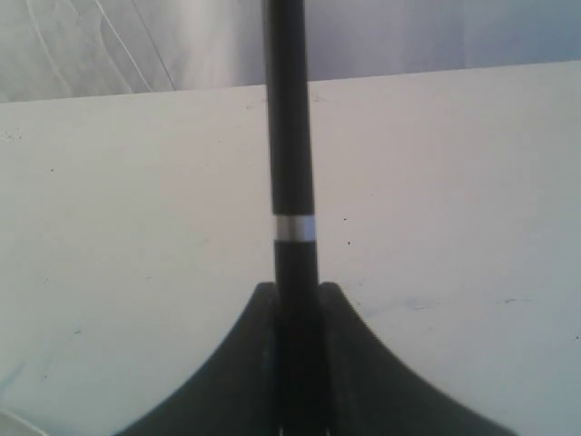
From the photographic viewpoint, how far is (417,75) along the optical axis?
1.463ft

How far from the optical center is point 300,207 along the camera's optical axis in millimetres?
102

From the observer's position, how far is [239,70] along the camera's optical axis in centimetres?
60.0

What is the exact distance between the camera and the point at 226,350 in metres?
0.088

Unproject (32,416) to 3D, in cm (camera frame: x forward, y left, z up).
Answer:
(29.9, 17.1, -14.4)

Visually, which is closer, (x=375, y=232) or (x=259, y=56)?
(x=375, y=232)

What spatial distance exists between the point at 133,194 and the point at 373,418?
40.8 centimetres

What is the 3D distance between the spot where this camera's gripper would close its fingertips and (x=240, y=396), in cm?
5.0

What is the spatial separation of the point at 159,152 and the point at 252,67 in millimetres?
187

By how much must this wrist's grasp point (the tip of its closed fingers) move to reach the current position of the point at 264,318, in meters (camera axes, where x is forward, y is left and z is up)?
(-0.019, 0.007, 0.007)

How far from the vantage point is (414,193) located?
13.50 inches

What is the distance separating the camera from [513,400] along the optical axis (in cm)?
23.2

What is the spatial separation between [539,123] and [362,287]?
7.89 inches

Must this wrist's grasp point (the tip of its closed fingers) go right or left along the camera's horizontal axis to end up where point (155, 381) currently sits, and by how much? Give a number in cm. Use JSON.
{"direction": "left", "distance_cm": 8.8}

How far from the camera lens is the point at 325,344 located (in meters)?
0.096

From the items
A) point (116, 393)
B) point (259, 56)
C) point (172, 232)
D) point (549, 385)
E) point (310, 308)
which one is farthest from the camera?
point (259, 56)

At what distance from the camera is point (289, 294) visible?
10.1 centimetres

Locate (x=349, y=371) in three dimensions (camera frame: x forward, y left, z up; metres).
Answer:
(0.079, -0.011, -0.030)

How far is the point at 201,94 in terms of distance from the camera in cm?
53.7

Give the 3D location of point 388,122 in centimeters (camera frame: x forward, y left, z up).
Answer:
(41.0, -9.1, 7.0)

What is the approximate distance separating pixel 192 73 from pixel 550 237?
515 millimetres

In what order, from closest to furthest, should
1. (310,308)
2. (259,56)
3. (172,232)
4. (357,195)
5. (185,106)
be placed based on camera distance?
(310,308)
(357,195)
(172,232)
(185,106)
(259,56)

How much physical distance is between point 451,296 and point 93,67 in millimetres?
647

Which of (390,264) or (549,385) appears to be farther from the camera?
(390,264)

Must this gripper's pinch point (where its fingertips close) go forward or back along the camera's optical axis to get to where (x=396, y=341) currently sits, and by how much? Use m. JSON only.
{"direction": "forward", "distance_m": 0.149}

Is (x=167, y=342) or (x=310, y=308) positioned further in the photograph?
(x=167, y=342)

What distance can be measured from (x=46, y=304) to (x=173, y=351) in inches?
5.30
